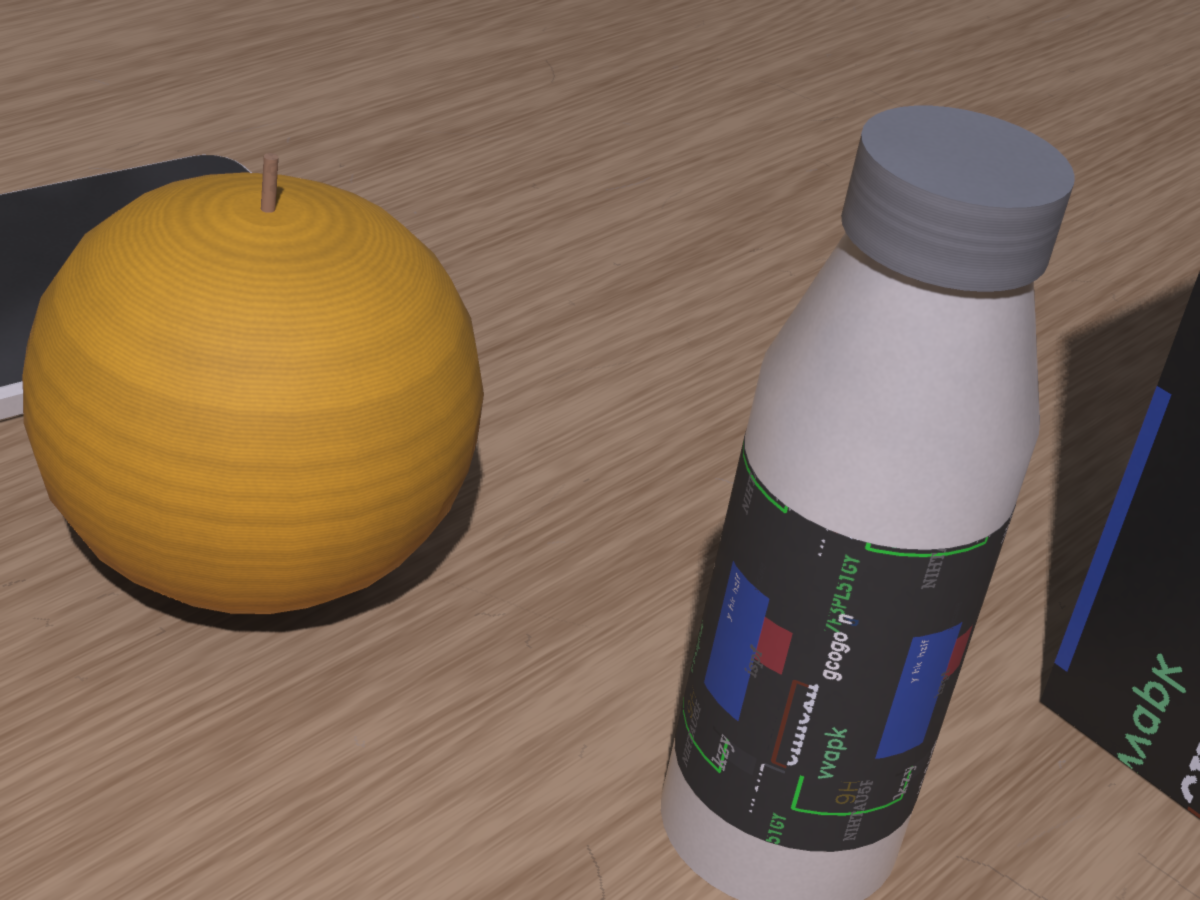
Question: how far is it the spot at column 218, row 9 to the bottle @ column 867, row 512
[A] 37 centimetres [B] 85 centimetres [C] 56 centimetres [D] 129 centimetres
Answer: A

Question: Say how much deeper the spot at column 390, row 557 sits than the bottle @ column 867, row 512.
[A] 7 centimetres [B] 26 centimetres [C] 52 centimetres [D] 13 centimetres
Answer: A

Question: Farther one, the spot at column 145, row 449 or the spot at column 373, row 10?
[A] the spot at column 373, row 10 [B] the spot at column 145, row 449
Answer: A

